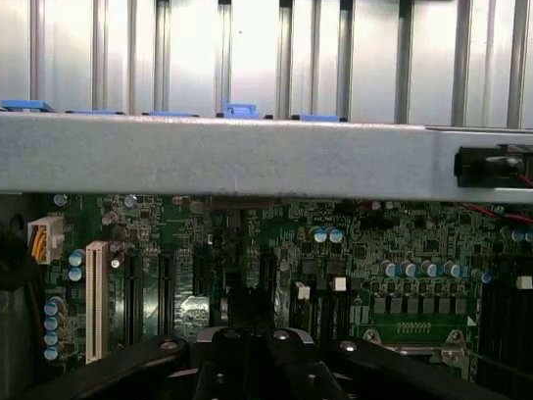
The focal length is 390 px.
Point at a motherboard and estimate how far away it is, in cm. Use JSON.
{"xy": [391, 274], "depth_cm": 23.3}
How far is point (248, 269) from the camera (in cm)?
23.6
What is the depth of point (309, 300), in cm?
22.0
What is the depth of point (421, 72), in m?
0.255
